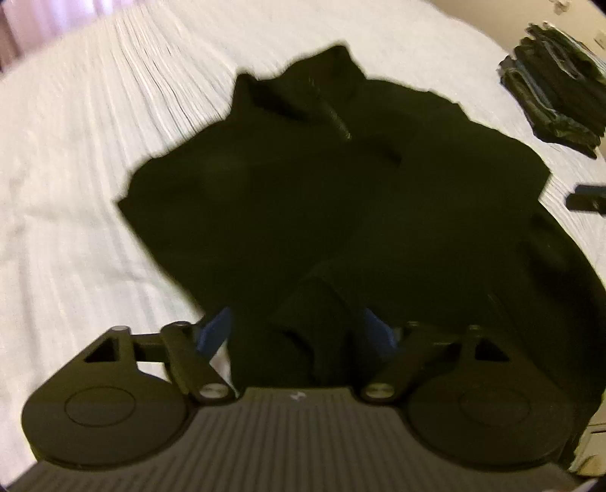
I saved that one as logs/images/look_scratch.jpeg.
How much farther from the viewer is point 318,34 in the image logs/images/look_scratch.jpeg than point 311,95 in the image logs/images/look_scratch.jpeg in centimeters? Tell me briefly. Just about 12.3 cm.
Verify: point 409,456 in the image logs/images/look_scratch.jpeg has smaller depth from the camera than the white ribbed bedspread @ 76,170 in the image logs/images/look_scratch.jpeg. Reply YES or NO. YES.
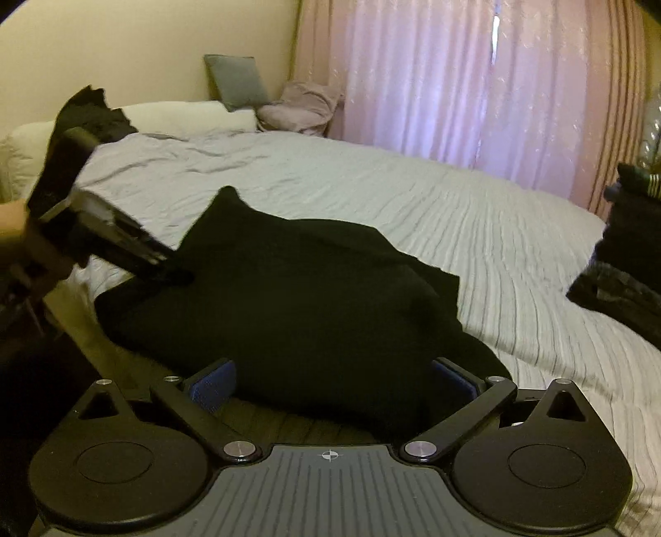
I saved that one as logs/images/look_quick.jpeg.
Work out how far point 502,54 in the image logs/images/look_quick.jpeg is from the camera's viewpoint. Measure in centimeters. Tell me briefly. Point 502,54 in the image logs/images/look_quick.jpeg sits about 132.1 cm away.
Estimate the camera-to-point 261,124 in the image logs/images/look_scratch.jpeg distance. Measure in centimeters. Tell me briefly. The depth is 29.2 cm.
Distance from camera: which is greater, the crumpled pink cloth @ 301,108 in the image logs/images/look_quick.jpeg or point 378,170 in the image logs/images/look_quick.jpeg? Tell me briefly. It would be the crumpled pink cloth @ 301,108 in the image logs/images/look_quick.jpeg.
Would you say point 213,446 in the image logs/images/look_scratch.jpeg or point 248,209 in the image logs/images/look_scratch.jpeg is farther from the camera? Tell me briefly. Point 248,209 in the image logs/images/look_scratch.jpeg, by depth.
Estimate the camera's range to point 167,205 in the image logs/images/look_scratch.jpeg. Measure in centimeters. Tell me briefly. Estimated at 23.2 cm.
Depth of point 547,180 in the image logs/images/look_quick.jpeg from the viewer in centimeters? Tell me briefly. Maybe 157.9 cm.
